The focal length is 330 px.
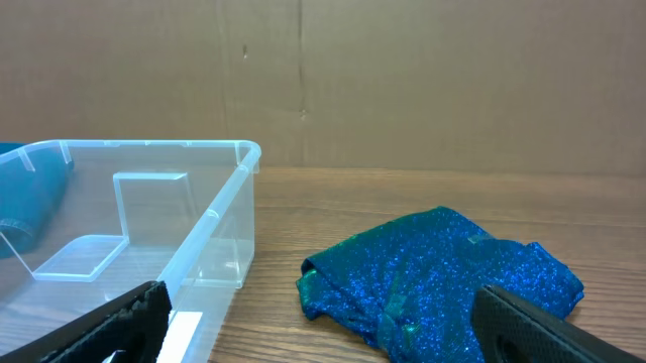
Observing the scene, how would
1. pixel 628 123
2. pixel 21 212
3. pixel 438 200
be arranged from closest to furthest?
pixel 21 212 < pixel 438 200 < pixel 628 123

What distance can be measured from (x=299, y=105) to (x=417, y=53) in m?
0.226

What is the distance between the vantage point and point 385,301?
292mm

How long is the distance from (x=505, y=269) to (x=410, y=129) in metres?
0.348

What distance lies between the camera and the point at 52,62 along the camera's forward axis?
2.046 feet

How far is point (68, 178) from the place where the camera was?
1.296 feet

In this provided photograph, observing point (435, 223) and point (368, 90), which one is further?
point (368, 90)

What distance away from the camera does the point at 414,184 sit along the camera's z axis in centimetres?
57.1

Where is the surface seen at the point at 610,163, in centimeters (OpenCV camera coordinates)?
(53.3, -3.0, 59.5)

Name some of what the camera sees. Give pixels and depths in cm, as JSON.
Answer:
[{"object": "sparkly blue cloth", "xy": [444, 277], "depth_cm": 30.9}]

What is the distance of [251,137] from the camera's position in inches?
25.40

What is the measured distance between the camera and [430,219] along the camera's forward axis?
39.0cm

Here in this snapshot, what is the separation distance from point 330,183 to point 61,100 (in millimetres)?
571

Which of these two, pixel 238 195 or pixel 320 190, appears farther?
pixel 320 190

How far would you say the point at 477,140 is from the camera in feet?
1.979

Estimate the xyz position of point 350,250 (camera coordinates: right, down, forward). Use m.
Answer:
(0.032, 0.074, 0.344)

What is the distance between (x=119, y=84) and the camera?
628mm

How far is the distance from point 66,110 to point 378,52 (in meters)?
0.630
